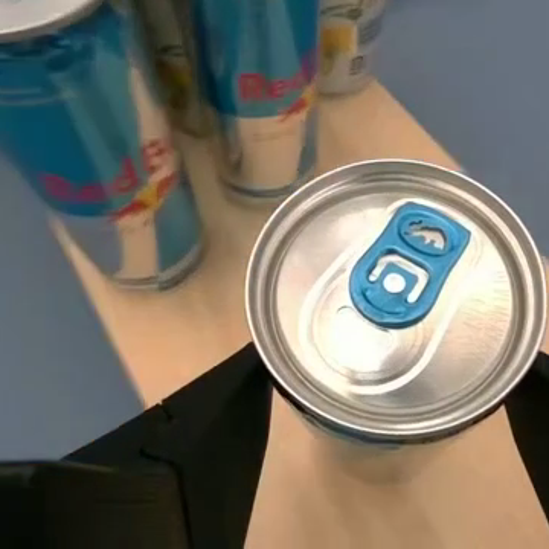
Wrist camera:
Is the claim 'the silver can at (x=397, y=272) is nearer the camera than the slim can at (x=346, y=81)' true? yes
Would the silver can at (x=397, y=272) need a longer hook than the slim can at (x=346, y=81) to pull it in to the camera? no
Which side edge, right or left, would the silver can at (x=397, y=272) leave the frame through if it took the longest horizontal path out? left
